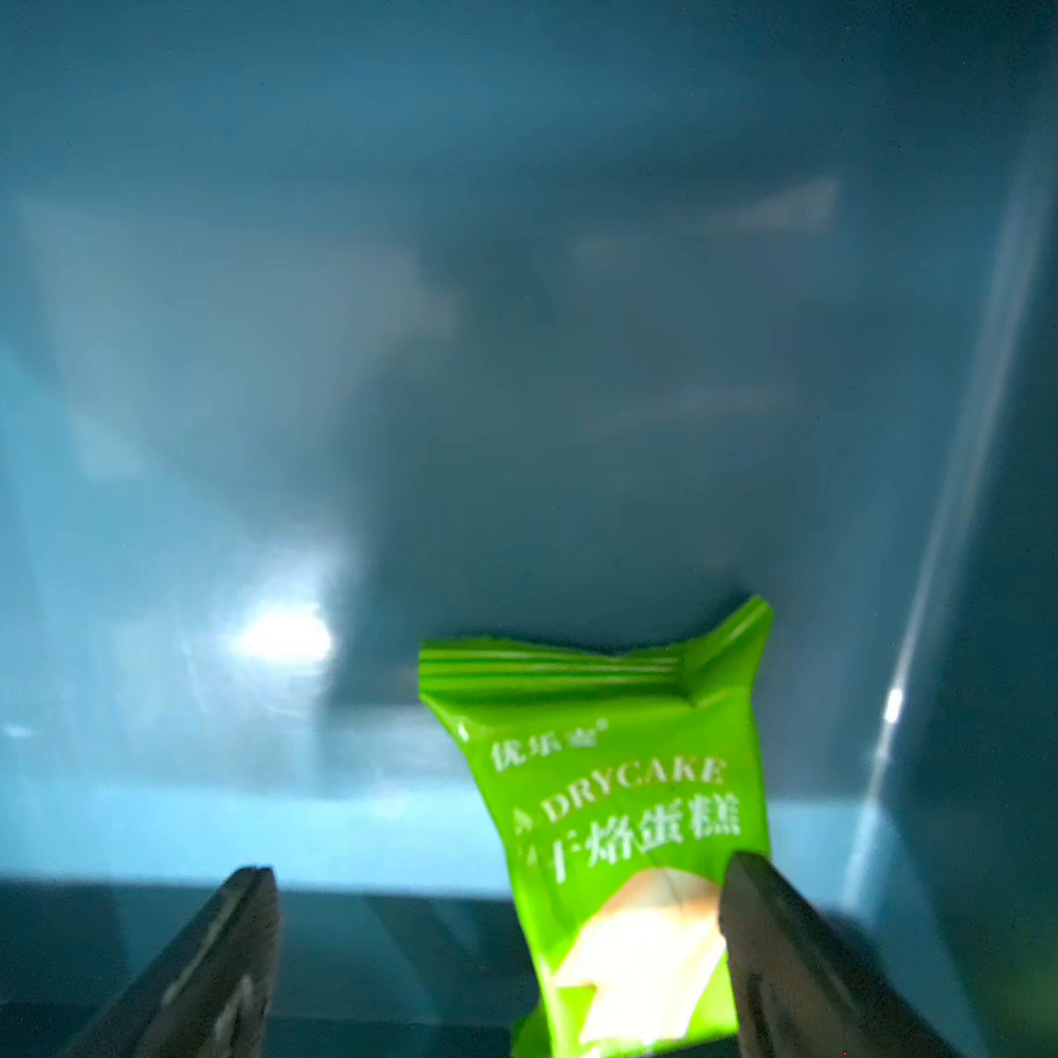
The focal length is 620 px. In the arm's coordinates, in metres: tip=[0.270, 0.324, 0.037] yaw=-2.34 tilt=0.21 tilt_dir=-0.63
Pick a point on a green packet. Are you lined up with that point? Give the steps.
Green packet: pixel (610, 747)
Going straight down, the gripper lands at: (497, 894)
Gap right in the image ~ 0.017 m
Gap up in the image ~ 0.022 m
Image right, in the arm's axes = (cos(yaw), sin(yaw)) = (cos(-2.34), sin(-2.34)) = (-0.696, -0.718)
Image up, in the arm's axes = (-sin(yaw), cos(yaw)) = (0.718, -0.696)
Move = gap right * image right + gap up * image up = 0.017 * (-0.696, -0.718) + 0.022 * (0.718, -0.696) = (0.004, -0.028) m
Goal = tip + move = (0.270, 0.324) + (0.004, -0.028) = (0.274, 0.296) m
Length of the move = sqrt(0.004**2 + (-0.028)**2) = 0.028 m
Lined up (within 0.02 m)? 0.028 >= 0.02, so no
